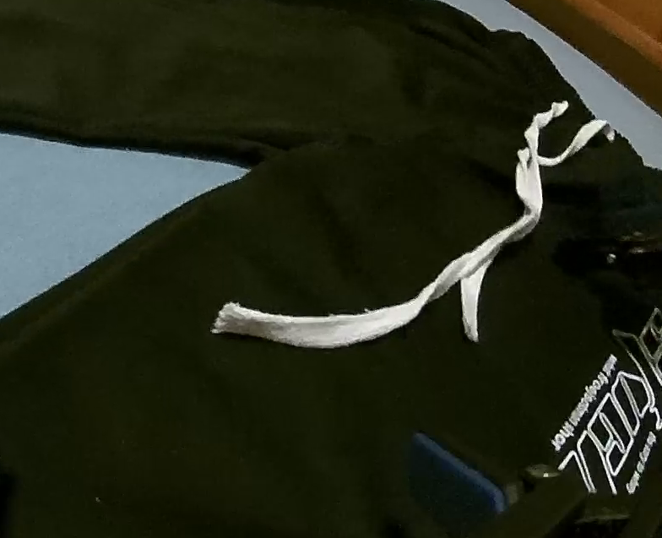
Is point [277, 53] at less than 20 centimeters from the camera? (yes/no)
no
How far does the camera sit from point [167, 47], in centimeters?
Estimated at 33.6 centimeters.
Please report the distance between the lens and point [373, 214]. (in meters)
Point [373, 214] sits about 0.278 meters away.
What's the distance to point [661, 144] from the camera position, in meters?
I'd estimate 0.583 meters.
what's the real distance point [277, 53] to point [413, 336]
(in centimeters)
Looks like 21.6 centimeters.
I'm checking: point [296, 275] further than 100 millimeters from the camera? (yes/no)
yes
